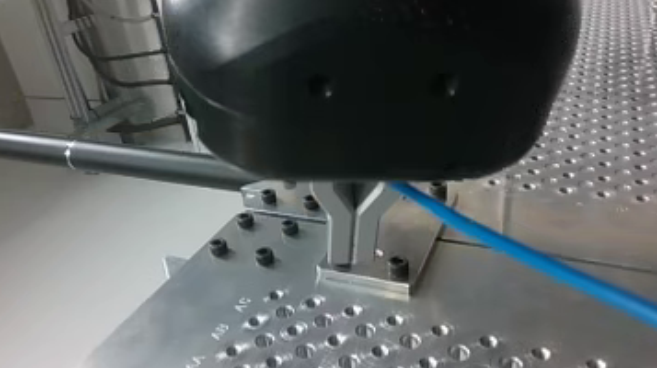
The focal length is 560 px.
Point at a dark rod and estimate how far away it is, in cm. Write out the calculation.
Pixel: (172, 166)
Edge pixels: (82, 170), (86, 141)
Size in pixels = sqrt((86 - 82)^2 + (170 - 141)^2) = 29 px
Real size ≈ 2.8 cm
Depth = focal length * real size / size in pixels = 560 * 2.8 / 29 = 54.1 cm
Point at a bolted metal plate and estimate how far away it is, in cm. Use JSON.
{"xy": [253, 348], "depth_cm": 24.3}
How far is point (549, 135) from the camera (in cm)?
39.6
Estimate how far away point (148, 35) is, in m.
2.028
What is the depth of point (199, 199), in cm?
183.0
